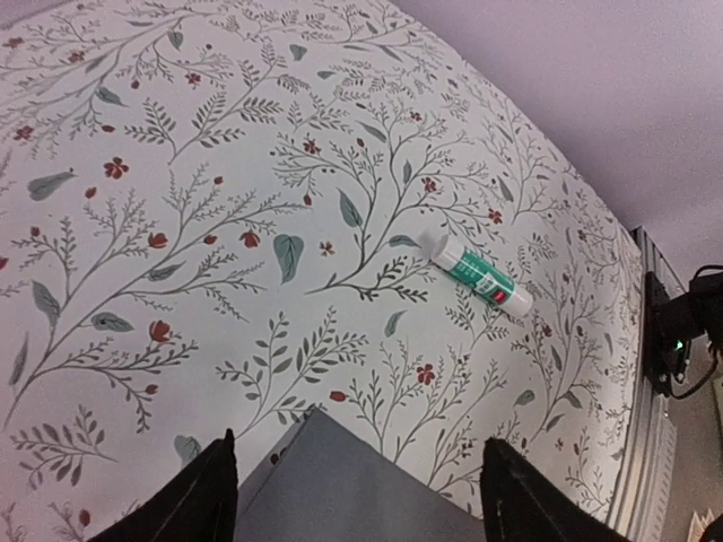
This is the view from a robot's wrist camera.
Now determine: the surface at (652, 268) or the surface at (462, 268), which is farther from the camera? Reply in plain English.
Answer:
The surface at (652, 268), it's more distant.
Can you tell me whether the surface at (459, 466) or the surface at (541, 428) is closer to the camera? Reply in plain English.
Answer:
The surface at (459, 466), it seems.
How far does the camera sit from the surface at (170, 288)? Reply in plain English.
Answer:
Roughly 19.1cm from the viewpoint.
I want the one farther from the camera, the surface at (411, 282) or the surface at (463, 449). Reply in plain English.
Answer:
The surface at (411, 282) is more distant.
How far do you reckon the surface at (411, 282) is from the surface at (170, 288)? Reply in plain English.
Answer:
Around 15.7cm, point to point.
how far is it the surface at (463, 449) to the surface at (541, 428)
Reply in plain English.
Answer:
approx 8.3cm
